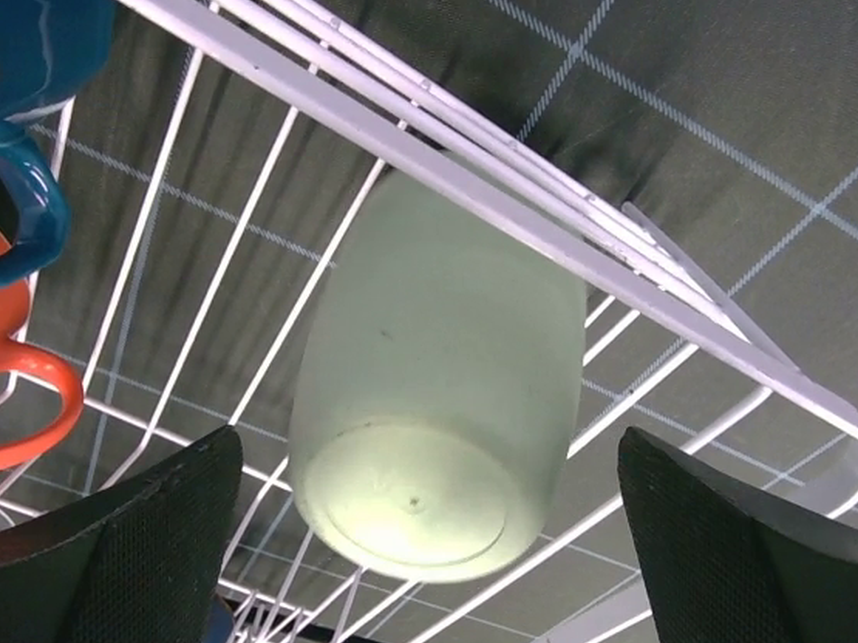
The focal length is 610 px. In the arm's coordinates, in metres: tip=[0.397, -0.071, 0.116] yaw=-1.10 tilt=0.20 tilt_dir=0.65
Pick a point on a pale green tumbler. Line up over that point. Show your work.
Pale green tumbler: pixel (436, 398)
Where the gripper would land: (430, 443)
Error right in the picture ≈ 0.003 m
Error up in the picture ≈ 0.030 m
Picture right, in the arm's axes = (cos(yaw), sin(yaw)) = (cos(-1.10), sin(-1.10)) = (0.454, -0.891)
Picture up, in the arm's axes = (-sin(yaw), cos(yaw)) = (0.891, 0.454)
Move = error right × picture right + error up × picture up = 0.003 × (0.454, -0.891) + 0.030 × (0.891, 0.454) = (0.028, 0.011) m
New position = tip + move = (0.397, -0.071) + (0.028, 0.011) = (0.425, -0.060) m
Distance to move = √(0.028² + 0.011²) = 0.030 m
Lined up to begin with (within 0.02 m)? 0.030 ≥ 0.02, so no
